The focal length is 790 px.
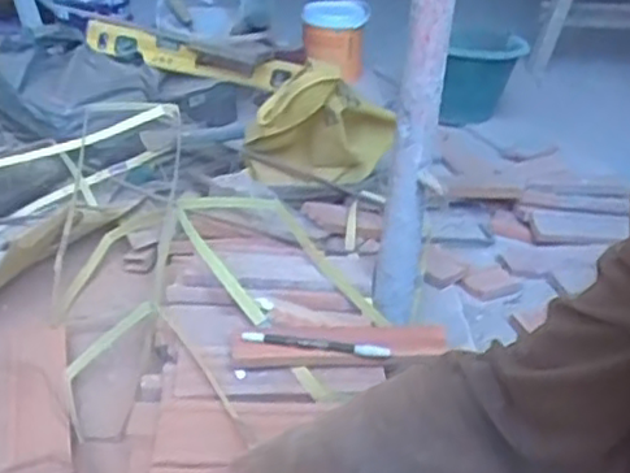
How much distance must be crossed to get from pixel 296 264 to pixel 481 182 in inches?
19.34

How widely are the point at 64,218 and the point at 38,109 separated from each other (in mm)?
251

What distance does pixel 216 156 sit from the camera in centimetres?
131.5

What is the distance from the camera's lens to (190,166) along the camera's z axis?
126.5 cm

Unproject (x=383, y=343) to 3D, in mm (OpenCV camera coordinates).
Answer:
(70, 109, 809)

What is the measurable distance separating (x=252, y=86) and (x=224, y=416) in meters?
0.97

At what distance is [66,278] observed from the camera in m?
1.05

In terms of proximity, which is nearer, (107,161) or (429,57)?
(429,57)

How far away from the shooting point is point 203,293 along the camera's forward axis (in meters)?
0.94

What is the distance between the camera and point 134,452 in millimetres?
746

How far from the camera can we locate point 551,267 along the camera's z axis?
1151 mm

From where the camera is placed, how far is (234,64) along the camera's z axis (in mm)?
1517

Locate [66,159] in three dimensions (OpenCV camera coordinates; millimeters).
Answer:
(-350, -109, 1125)

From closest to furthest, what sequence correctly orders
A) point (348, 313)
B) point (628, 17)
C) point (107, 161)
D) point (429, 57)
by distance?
point (429, 57) < point (348, 313) < point (107, 161) < point (628, 17)

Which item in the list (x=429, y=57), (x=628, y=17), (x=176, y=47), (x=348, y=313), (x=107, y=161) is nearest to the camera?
(x=429, y=57)

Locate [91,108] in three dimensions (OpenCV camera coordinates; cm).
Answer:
(-33.1, -19.0, 118.3)

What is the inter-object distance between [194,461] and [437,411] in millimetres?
354

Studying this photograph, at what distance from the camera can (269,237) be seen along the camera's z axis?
1.11 m

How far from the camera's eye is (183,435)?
73.4 cm

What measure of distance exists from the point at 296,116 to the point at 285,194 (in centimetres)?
11.1

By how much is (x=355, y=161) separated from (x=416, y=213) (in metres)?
0.32

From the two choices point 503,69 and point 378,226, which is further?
point 503,69
